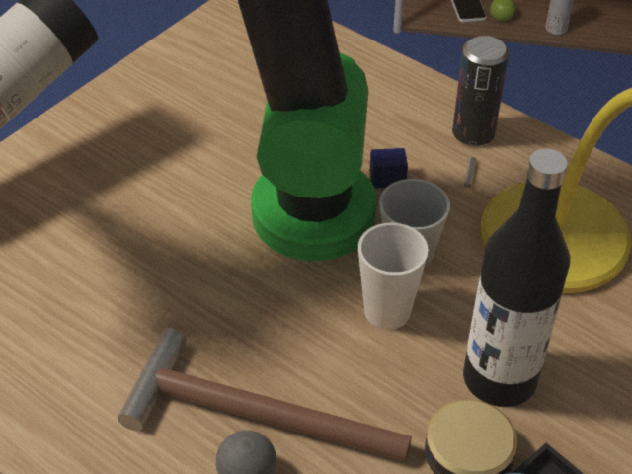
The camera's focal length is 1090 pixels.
Q: Need the closer of point (x=543, y=80) and the hammer seen at (x=246, y=404) to the camera.
A: hammer seen at (x=246, y=404)
Q: How far away from the viewer does the cup seen at (x=387, y=287) sit (inches)?
A: 43.0
Q: depth from camera for the bottle seen at (x=519, y=291)
(in inches)
A: 37.8
Q: Is point (x=583, y=384) less than 60 inches away from where the picture was taken? (Y/N)
A: Y
Q: distance from camera to the block seen at (x=387, y=166) (inches)?
A: 50.1
Q: Estimate depth: point (x=504, y=377). (in inches)
A: 41.5
